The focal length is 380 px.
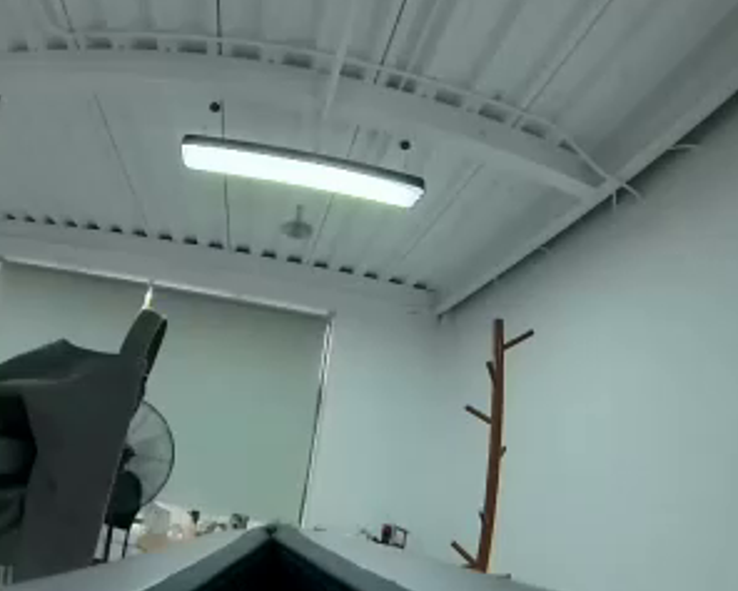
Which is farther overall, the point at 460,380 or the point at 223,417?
the point at 460,380

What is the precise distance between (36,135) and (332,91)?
1.971m

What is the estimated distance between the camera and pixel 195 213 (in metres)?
2.652

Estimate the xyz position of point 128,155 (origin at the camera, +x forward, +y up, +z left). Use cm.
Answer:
(204.4, 94.0, 148.1)

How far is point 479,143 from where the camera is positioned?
5.787 feet

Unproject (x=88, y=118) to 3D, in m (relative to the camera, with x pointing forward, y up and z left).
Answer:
(1.720, 1.086, 1.549)

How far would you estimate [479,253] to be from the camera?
299.3 cm

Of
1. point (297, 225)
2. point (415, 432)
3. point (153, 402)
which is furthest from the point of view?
point (415, 432)

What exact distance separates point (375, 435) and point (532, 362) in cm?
140.4

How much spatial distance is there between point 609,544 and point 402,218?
223.9 centimetres

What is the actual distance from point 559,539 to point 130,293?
3642 mm

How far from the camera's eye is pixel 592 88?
1.613 m

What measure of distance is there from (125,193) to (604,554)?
363.2 cm

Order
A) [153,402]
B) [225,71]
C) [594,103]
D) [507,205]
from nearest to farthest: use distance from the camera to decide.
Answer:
[225,71] → [594,103] → [507,205] → [153,402]

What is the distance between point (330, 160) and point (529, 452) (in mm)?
1991

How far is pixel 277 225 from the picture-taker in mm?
2816

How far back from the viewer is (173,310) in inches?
119.57

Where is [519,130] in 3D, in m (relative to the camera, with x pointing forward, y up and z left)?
(1.897, 0.842, -0.788)

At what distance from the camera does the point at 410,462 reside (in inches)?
119.88

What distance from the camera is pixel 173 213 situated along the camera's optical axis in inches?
104.04

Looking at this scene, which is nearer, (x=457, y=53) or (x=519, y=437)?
(x=457, y=53)

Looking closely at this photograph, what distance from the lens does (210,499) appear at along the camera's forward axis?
2580mm

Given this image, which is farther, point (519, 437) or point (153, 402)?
point (153, 402)
